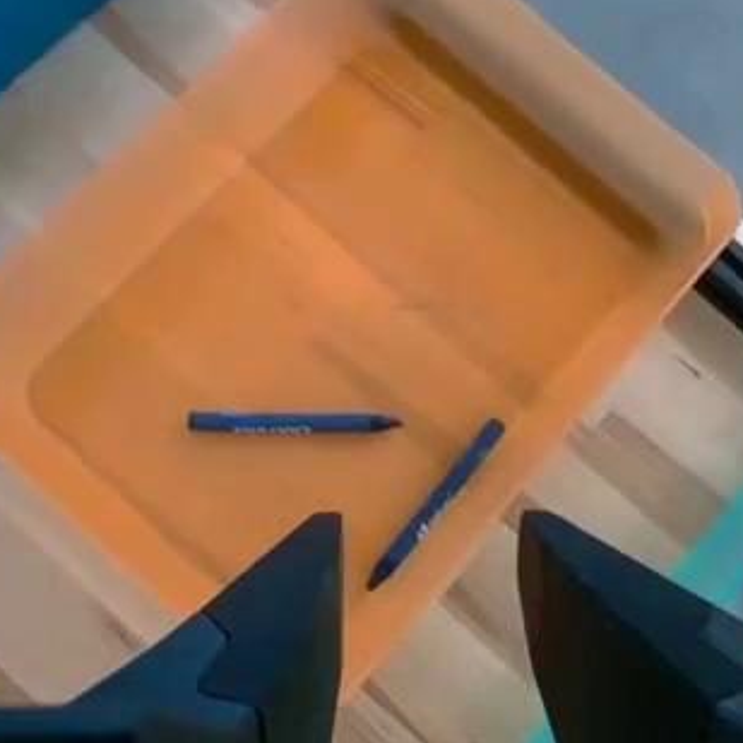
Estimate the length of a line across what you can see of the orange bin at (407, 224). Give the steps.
Real size ≈ 27.6 cm
Edges: (109, 552), (561, 40)
Size in pixels = √((561 − 109)² + (552 − 40)²) = 683 px
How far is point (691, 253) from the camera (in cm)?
31.1
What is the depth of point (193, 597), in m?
0.318
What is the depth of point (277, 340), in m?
0.338
